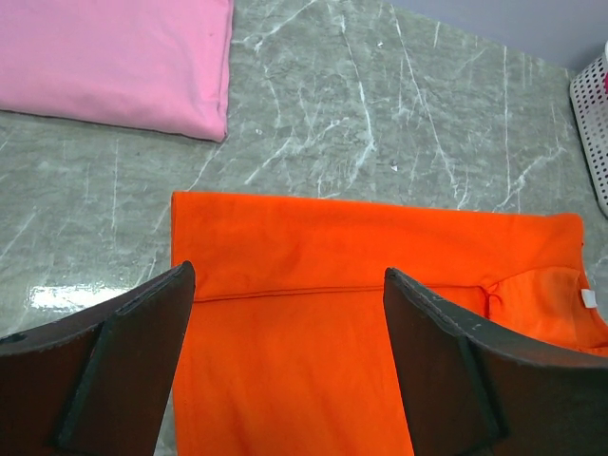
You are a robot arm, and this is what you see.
Forward gap along the approach axis between gripper tips and the orange cloth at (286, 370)? Answer: 3.6 cm
Q: lateral offset of the orange cloth from the end effector's fingertips. Answer: left: 0.9 cm
